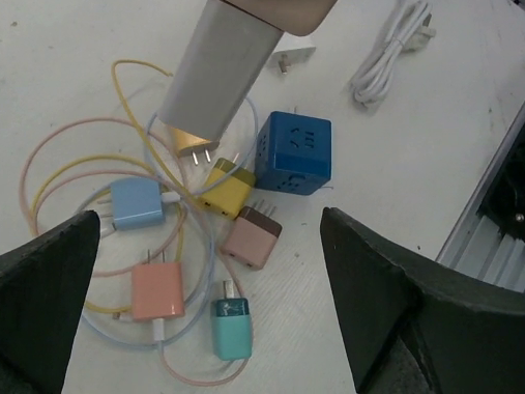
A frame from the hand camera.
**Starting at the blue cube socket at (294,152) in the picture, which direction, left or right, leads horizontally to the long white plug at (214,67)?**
left

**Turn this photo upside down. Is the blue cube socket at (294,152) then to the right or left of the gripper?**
left

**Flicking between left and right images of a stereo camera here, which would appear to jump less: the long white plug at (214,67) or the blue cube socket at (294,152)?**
the blue cube socket

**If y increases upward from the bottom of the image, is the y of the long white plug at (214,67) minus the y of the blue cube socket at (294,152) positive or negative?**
positive

